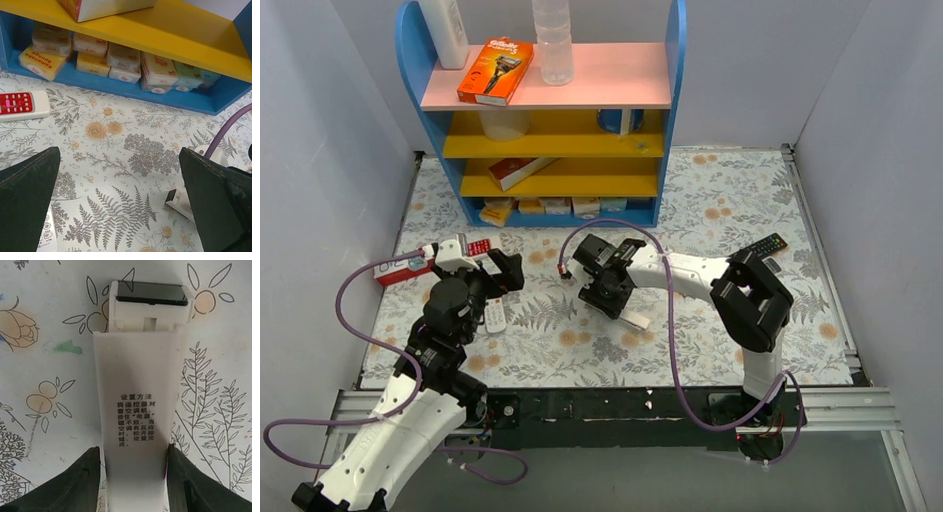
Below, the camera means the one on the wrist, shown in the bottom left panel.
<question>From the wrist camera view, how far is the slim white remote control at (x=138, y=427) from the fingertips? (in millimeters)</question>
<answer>27 millimeters.</answer>
